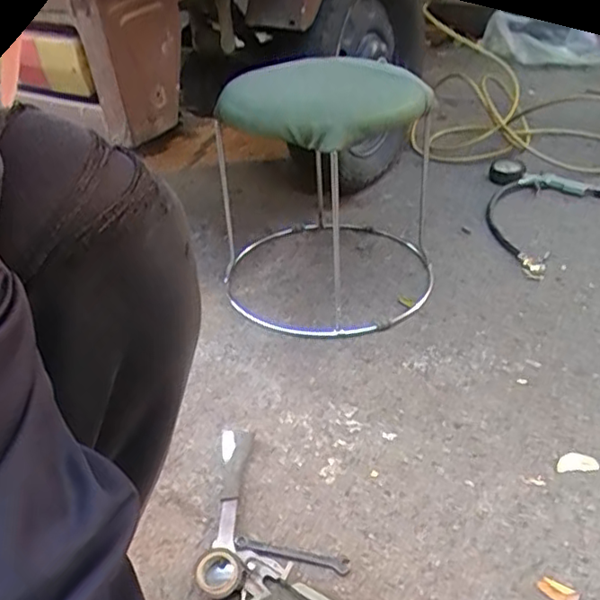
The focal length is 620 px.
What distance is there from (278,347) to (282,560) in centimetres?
33.1

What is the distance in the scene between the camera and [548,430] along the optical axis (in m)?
0.75

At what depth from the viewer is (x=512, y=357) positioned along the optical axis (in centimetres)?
85.2

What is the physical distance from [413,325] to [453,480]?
272mm

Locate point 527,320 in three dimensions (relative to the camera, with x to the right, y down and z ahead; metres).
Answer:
(0.335, 0.030, 0.914)

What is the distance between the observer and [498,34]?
1568 mm

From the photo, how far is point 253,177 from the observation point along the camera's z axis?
4.462ft

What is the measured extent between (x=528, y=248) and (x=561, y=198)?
18.5cm

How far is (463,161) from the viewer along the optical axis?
50.80 inches

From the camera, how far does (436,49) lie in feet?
5.68

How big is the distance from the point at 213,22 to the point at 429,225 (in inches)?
19.00

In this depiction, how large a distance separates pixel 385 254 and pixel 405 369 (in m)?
0.28

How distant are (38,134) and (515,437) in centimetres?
66.3

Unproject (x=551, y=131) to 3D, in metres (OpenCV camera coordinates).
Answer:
(0.534, -0.359, 1.324)

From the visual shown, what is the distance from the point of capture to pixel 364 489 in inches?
27.12

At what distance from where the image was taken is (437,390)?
810 mm

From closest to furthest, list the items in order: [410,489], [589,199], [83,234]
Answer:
[83,234] < [410,489] < [589,199]

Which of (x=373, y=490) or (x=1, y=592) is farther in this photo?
(x=373, y=490)

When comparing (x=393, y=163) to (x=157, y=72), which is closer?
(x=157, y=72)

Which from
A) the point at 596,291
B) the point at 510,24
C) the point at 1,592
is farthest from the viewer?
the point at 510,24

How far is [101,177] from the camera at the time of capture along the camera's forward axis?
0.23 meters

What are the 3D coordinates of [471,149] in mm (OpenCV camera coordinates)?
(386, -339, 1402)

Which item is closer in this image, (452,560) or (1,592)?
(1,592)
